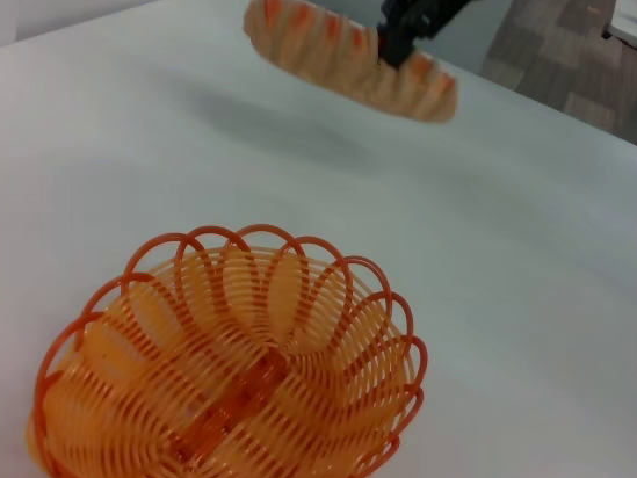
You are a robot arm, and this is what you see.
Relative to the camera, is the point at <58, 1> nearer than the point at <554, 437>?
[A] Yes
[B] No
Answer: [B] No
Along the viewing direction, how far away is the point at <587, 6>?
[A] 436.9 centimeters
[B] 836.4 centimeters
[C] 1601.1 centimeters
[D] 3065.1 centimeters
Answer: [A] 436.9 centimeters
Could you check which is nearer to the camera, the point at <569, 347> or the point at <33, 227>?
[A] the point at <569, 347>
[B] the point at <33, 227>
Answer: [B] the point at <33, 227>
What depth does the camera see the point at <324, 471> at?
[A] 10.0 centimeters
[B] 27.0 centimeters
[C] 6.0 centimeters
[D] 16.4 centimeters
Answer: [B] 27.0 centimeters
